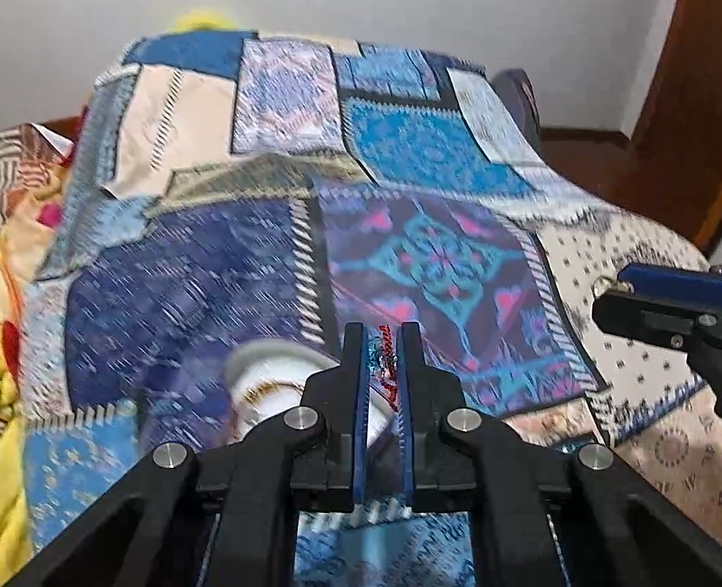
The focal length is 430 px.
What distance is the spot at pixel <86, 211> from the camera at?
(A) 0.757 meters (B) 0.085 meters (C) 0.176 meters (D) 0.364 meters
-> D
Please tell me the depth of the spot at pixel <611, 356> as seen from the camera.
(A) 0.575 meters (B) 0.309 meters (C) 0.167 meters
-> B
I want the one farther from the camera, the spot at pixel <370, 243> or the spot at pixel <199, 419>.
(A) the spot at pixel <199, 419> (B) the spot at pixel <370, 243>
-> B
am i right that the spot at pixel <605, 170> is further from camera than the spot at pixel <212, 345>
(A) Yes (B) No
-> A
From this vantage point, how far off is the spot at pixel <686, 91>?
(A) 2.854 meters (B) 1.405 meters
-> B
